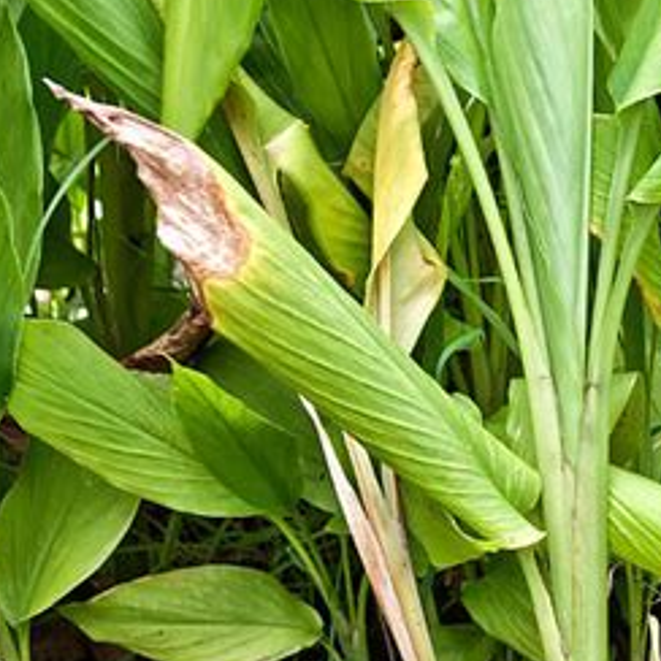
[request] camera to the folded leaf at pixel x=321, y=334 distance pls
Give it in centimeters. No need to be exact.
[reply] Approx. 145 centimeters
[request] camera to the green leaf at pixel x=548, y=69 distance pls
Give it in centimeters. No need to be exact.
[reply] Approx. 152 centimeters
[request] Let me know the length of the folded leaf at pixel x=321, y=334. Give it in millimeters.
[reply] Approx. 317 millimeters
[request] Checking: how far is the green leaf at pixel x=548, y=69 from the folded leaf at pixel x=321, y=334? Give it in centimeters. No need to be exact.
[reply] Approx. 19 centimeters
